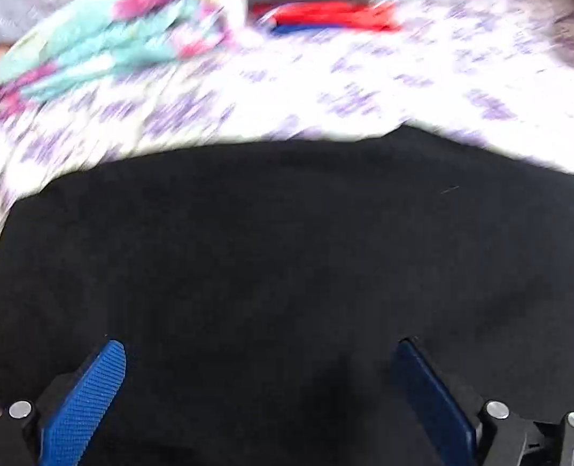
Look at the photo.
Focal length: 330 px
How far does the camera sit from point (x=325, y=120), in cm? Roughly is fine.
25 cm
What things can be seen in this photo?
Black cloth, floral sheet, teal and pink patterned cloth, red and blue item, gripper fingers
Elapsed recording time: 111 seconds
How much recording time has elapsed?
111 seconds
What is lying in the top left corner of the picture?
A teal and pink patterned cloth
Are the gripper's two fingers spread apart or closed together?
Spread apart
